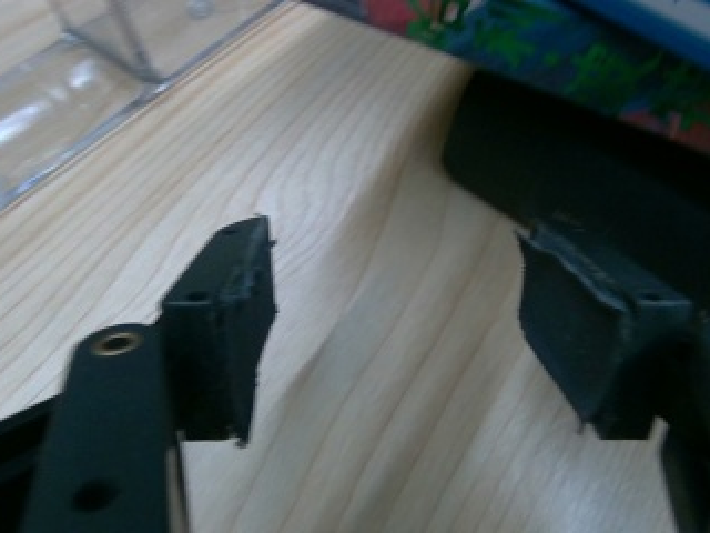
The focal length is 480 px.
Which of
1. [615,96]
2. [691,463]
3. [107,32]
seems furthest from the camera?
[107,32]

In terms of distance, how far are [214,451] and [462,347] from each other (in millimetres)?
65

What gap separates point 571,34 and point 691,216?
1.84 inches

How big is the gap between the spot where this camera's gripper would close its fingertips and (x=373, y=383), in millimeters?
29

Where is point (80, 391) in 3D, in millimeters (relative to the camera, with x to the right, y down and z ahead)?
(-36, 16, 63)

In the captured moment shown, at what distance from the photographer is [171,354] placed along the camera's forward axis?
2.97 inches

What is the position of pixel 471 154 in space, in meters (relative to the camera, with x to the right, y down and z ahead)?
(0.032, -0.030, 0.130)

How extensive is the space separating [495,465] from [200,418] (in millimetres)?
69

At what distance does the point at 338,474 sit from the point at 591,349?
6.3cm

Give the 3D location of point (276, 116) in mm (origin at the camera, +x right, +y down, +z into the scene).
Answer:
(-26, -50, 162)

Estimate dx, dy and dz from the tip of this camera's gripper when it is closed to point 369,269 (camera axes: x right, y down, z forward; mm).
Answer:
(-8, -1, 23)

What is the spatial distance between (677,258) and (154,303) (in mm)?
129

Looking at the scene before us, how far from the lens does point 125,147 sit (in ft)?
0.511

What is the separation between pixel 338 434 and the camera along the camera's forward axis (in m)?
0.114

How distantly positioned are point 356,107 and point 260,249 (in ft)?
0.288

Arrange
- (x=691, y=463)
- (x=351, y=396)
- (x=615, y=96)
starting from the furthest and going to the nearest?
1. (x=351, y=396)
2. (x=615, y=96)
3. (x=691, y=463)

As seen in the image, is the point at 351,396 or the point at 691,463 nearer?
the point at 691,463

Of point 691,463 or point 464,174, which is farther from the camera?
point 464,174

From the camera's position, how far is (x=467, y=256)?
136mm

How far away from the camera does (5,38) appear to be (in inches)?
7.11

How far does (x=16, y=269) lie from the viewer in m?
0.135

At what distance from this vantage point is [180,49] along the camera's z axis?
0.178 metres

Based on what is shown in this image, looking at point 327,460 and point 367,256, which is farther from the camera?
point 367,256

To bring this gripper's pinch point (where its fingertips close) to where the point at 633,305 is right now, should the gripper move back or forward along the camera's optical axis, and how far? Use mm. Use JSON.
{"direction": "back", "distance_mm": 41}

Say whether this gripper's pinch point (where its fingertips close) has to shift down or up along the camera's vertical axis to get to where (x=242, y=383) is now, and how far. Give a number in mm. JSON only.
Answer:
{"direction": "down", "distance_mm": 18}

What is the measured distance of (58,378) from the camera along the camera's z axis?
0.120 meters

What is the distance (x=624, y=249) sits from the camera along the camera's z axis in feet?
0.373
